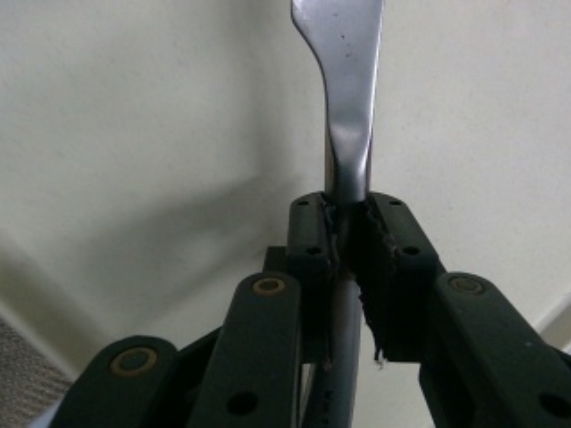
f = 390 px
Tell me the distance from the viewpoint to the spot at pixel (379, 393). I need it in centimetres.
15 cm.

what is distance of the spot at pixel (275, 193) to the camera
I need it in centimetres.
13 cm.

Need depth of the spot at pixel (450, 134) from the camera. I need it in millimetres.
142 mm.

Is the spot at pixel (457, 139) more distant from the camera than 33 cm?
Nope.

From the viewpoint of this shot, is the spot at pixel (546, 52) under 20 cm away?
Yep.

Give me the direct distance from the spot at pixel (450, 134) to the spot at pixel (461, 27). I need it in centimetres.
4 cm.

